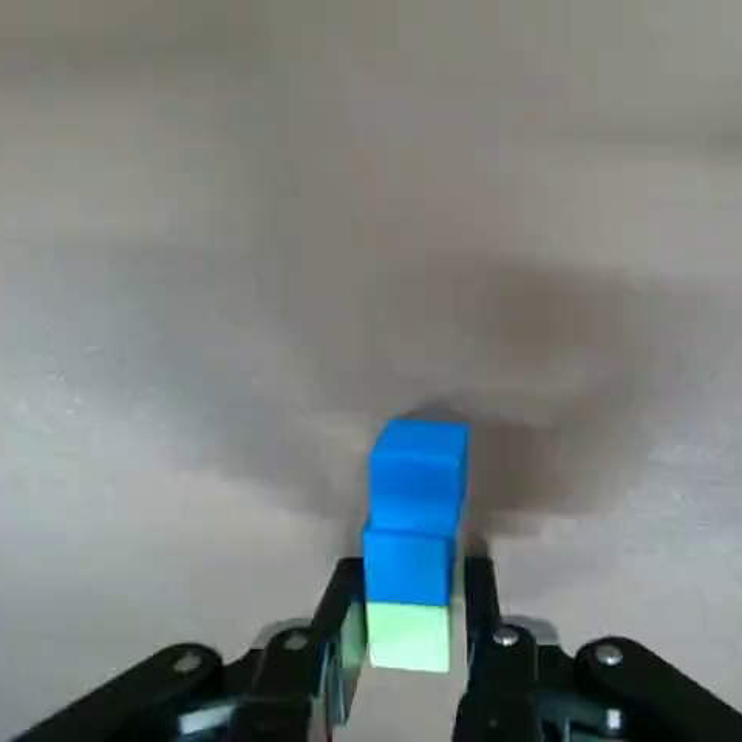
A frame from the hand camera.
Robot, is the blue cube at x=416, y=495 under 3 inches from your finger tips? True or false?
True
